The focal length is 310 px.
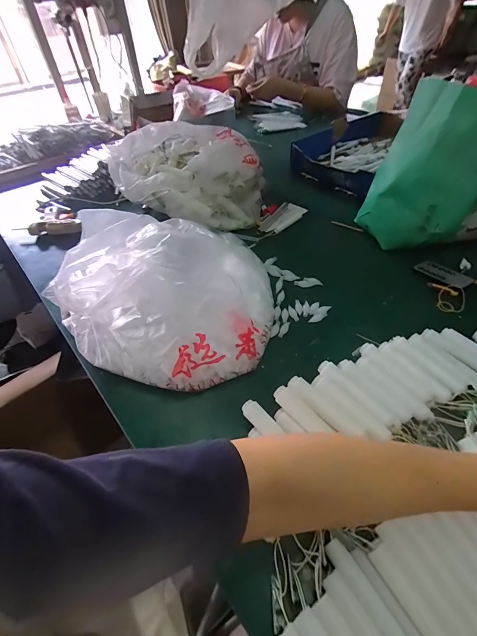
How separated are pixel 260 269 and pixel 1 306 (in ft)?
3.141

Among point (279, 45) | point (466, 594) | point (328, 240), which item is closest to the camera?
point (466, 594)

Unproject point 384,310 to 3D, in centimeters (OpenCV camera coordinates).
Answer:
(22.6, -1.2, 48.4)

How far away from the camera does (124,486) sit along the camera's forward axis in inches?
6.61

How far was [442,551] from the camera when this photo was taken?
0.275 m

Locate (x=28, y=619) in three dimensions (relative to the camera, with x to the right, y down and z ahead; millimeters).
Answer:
(-100, 143, 148)

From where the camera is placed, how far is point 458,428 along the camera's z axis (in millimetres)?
318

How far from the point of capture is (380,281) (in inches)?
20.70

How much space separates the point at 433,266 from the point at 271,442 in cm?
46.2

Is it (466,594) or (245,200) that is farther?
(245,200)

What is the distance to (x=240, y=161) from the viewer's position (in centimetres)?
60.5

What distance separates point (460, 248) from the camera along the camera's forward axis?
1.809 ft

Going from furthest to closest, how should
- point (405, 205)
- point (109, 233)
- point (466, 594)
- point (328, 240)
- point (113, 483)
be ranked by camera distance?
point (328, 240) → point (405, 205) → point (109, 233) → point (466, 594) → point (113, 483)

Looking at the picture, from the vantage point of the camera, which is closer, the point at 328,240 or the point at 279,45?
the point at 328,240

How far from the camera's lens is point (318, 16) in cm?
103.3

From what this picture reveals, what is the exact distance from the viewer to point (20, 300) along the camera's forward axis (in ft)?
3.502

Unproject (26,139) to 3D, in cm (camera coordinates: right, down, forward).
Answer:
(-69.2, -58.3, 101.7)

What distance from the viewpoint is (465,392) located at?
1.127 ft

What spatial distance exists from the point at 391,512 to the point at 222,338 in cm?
25.8

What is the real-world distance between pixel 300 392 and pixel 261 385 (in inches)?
3.37

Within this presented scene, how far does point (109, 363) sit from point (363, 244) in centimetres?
49.2

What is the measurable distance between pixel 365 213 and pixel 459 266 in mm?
185

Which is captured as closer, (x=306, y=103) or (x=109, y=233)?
(x=109, y=233)
